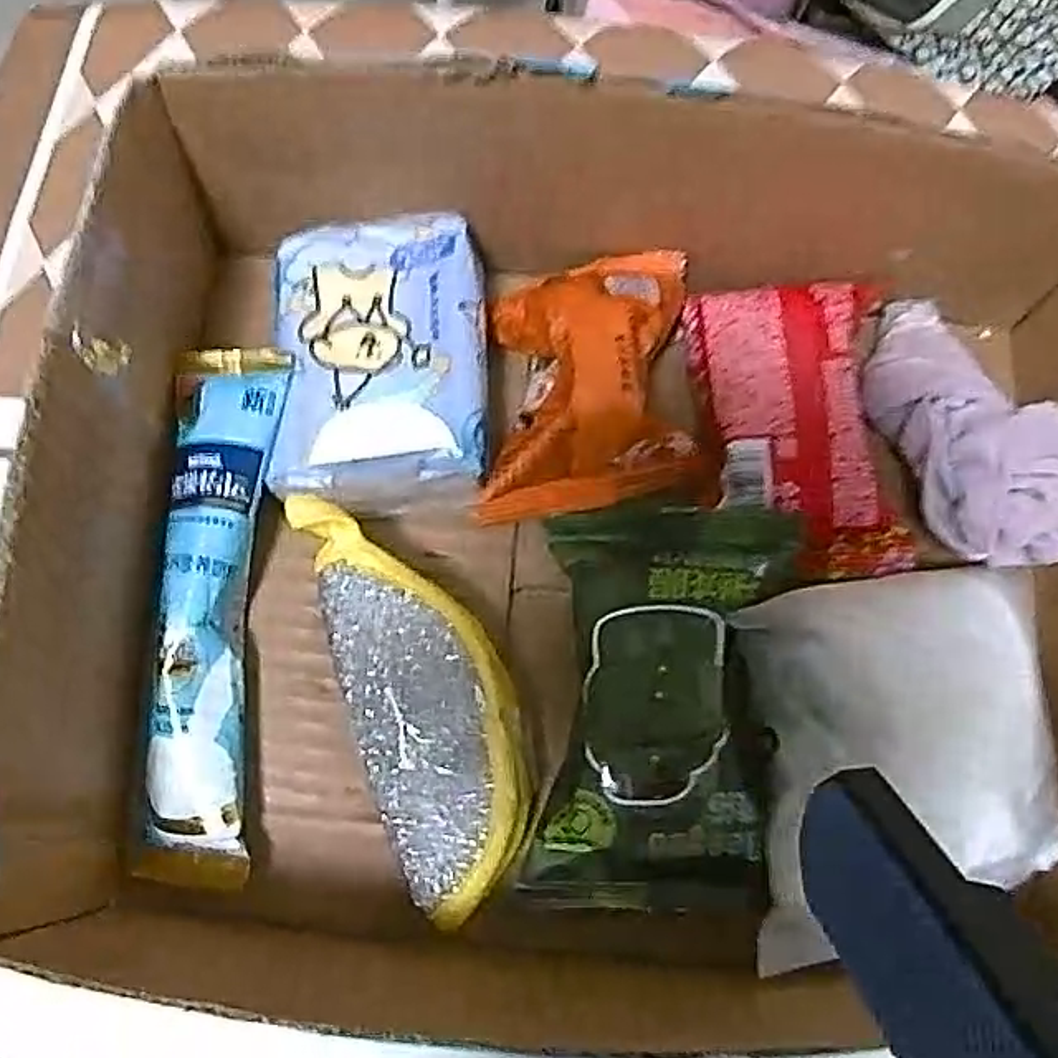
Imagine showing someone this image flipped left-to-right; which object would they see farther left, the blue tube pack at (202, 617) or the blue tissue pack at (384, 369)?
the blue tissue pack
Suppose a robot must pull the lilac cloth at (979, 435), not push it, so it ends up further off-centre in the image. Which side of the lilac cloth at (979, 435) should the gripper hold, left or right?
right
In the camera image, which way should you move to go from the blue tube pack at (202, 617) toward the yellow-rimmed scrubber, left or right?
right
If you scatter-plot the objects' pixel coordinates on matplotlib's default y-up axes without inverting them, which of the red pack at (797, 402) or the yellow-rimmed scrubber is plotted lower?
the red pack
